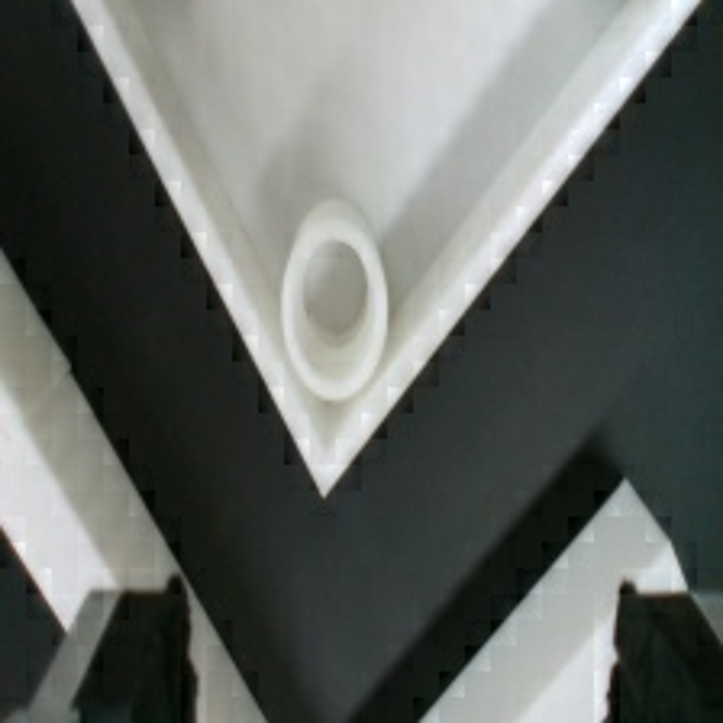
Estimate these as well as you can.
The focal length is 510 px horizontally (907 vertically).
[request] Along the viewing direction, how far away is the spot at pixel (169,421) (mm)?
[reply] I'd estimate 188 mm.
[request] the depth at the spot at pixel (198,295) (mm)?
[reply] 181 mm from the camera.
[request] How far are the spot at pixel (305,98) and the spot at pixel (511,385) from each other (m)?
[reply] It comes to 0.096 m.
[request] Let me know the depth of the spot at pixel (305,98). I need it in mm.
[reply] Around 172 mm.
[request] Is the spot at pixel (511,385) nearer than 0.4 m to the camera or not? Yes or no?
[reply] yes
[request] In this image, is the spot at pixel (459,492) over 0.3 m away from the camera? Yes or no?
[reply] no
